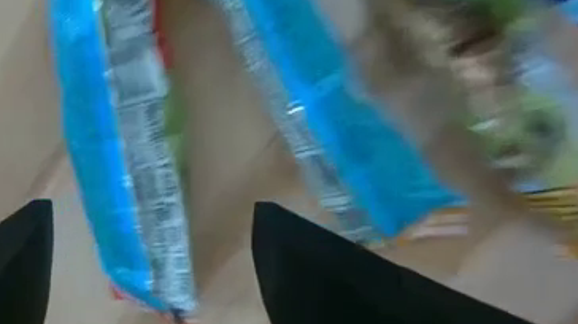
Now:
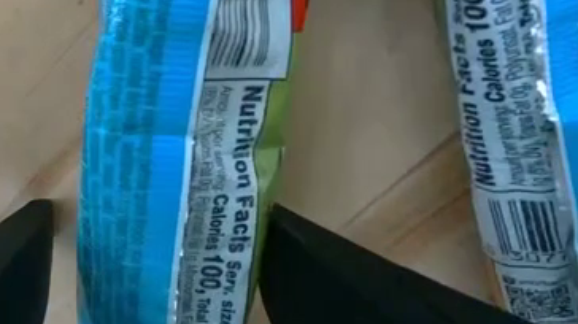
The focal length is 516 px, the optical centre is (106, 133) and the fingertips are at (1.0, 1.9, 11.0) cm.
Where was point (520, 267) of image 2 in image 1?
[328, 197]
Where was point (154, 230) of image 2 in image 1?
[118, 193]
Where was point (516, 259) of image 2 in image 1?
[325, 192]
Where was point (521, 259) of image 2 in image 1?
[327, 192]
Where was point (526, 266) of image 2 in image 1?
[330, 196]
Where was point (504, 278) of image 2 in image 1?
[327, 206]
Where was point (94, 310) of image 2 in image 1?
[103, 248]
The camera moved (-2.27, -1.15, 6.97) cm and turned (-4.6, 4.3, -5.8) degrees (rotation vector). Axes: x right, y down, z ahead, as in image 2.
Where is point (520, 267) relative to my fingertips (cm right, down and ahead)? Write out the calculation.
In image 1: (328, 197)
Lens distortion: small
With the camera's turn undone = (328, 197) rotated by (4.6, -4.3, 5.8) degrees = (277, 173)
Disparity in x = 277 - 520 = -243 px
Pixels from centre = 277 - 106 = 171 px
Depth = (focal length * move right - pixels from centre * move ahead) / disparity = (516 * (-2.27) - 171 * 6.97) / (-243) = (-1171.32 - 1191.87) / (-243) = -2363.19 / (-243) = 9.7 cm
Right of the camera = (x - centre x) * depth / focal length = (520 - 106) * 9.7 / 516 = 7.8 cm
Down from the camera = (y - centre y) * depth / focal length = (267 - 133) * 9.7 / 516 = 2.5 cm
Offset = (right, down, depth) - fingertips = (7.8, 2.5, 9.7) - (1.0, 1.9, 11.0) = (6.8, 0.6, -1.3) cm
Would the fingertips close on that exact spot? no
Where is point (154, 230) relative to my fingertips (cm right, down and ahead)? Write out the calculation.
In image 1: (118, 193)
Lens distortion: small
With the camera's turn undone = (118, 193) rotated by (4.6, -4.3, 5.8) degrees = (75, 150)
Disparity in y = 150 - 230 = -80 px
Pixels from centre = 150 - 133 = 17 px
Depth = (focal length * move down - pixels from centre * move ahead) / disparity = (516 * (-1.15) - 17 * 6.97) / (-80) = (-593.4 - 118.49) / (-80) = -711.89 / (-80) = 8.9 cm
Right of the camera = (x - centre x) * depth / focal length = (154 - 106) * 8.9 / 516 = 0.8 cm
Down from the camera = (y - centre y) * depth / focal length = (230 - 133) * 8.9 / 516 = 1.7 cm
Offset = (right, down, depth) - fingertips = (0.8, 1.7, 8.9) - (1.0, 1.9, 11.0) = (-0.2, -0.2, -2.1) cm
Would the fingertips close on that exact spot? yes
